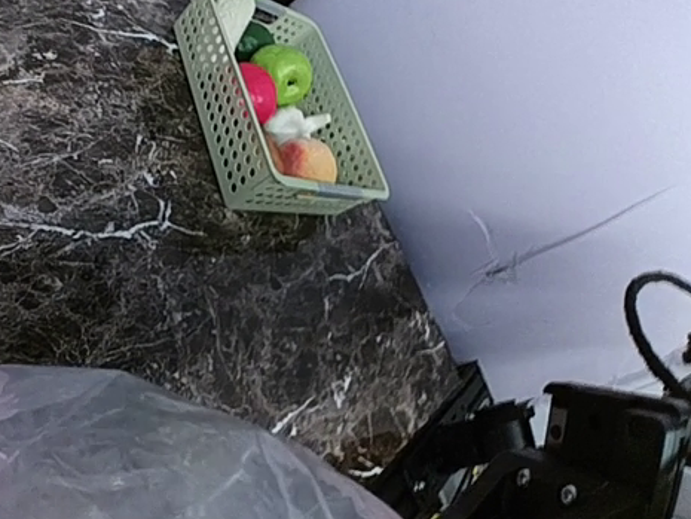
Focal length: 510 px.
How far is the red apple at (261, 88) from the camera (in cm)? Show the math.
True size ≈ 6.2 cm
Endpoints: (253, 64), (271, 117)
Apparent size = √((271 - 253)² + (117 - 64)²) = 56 px
Depth = focal length · true size / apparent size = 510 · 6.2 / 56 = 56.5 cm
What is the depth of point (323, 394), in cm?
52.2
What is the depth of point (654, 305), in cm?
60.2
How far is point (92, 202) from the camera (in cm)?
41.3
